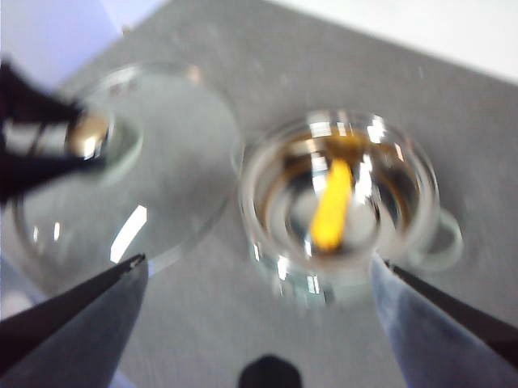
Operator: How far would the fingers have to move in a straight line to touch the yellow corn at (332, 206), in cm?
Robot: 38.0 cm.
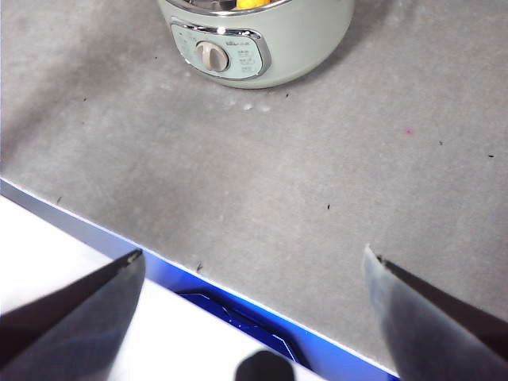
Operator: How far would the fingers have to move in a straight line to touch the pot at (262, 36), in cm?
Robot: 31.7 cm.
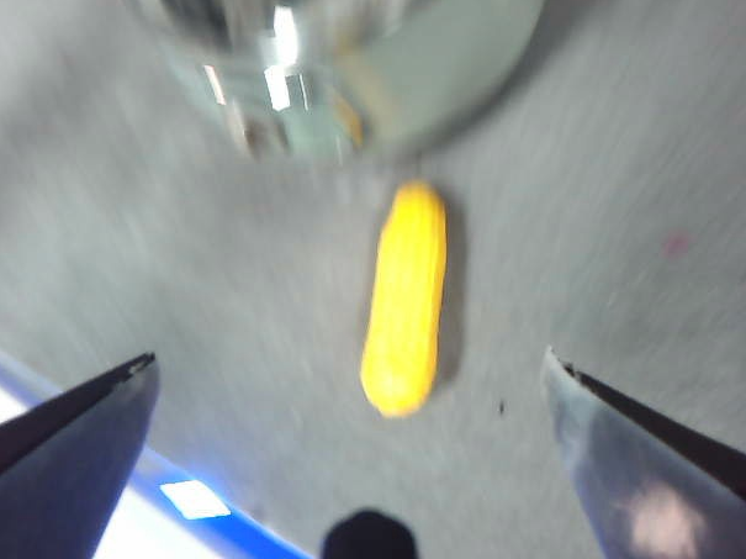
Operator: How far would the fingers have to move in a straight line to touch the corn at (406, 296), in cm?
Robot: 18.9 cm.
